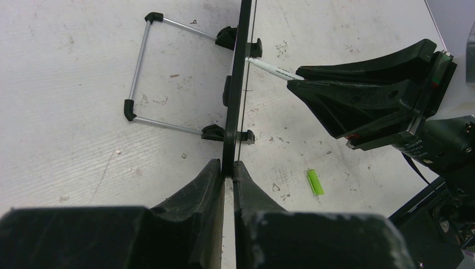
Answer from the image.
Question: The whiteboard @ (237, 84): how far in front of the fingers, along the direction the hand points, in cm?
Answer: 1.3cm

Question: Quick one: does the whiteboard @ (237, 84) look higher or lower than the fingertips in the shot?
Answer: higher

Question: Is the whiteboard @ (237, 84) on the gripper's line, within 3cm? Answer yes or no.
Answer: no

